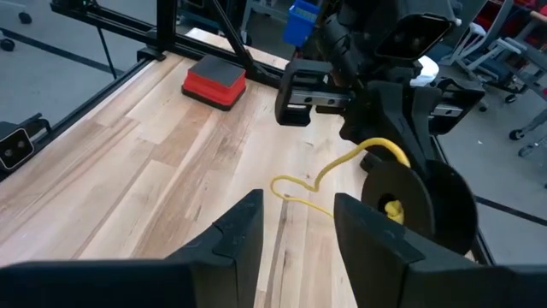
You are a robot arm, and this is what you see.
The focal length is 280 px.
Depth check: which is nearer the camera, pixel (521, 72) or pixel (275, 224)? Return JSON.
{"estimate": "pixel (275, 224)"}
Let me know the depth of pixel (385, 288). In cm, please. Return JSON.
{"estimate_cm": 6.9}
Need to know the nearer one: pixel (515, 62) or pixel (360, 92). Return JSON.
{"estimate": "pixel (360, 92)"}
